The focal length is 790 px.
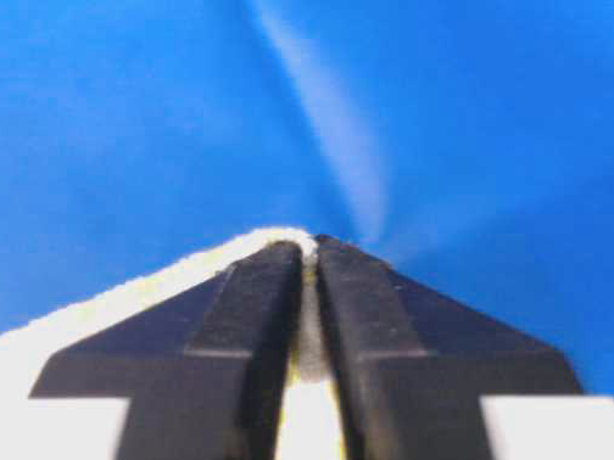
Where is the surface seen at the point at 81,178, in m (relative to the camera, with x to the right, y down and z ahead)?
(-0.072, -0.017, 0.253)

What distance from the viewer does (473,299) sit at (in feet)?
0.810

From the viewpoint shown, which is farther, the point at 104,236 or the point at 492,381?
the point at 104,236

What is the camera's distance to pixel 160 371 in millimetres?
83

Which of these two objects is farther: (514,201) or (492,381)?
(514,201)

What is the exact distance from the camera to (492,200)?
0.254 metres

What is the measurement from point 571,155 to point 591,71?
0.101ft

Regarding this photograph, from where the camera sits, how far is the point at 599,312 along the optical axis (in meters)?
0.246

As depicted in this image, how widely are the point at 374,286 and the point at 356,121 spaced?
0.151 meters

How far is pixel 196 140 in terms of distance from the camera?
10.08 inches

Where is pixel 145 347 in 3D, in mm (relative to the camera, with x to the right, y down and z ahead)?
(-18, 13, 90)

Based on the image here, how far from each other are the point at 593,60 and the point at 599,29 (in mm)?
12

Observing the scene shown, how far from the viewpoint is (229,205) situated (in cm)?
25.2

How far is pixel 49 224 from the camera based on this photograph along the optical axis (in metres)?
0.249

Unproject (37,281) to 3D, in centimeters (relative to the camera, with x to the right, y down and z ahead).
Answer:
(-8.3, 1.6, 24.5)

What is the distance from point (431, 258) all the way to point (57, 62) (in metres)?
0.138

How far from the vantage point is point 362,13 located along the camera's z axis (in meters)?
0.266

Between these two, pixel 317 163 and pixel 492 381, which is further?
pixel 317 163

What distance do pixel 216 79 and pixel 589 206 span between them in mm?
128

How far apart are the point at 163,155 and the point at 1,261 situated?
0.060 meters

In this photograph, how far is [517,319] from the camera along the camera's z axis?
9.66 inches
